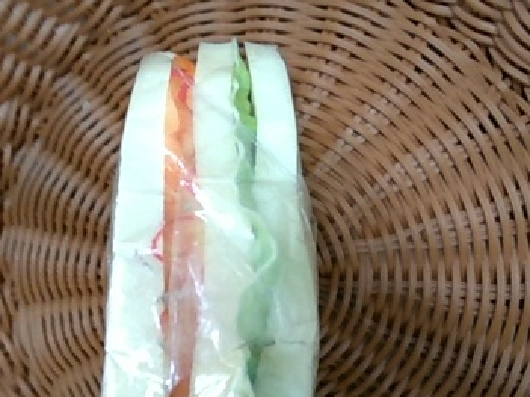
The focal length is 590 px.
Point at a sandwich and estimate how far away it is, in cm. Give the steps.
Position in the image: (213, 311)
Edge pixels: (107, 300), (316, 312)
Apparent span = √((316 - 107)² + (312 - 300)²) = 209 px
Physical span ≈ 5.0 cm
Depth = focal length · physical span / apparent span = 590 · 5.0 / 209 = 14.1 cm
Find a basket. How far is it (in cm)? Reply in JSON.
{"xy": [515, 80], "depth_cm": 19.6}
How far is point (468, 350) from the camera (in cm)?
20.5
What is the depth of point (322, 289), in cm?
21.6
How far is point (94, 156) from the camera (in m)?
0.225
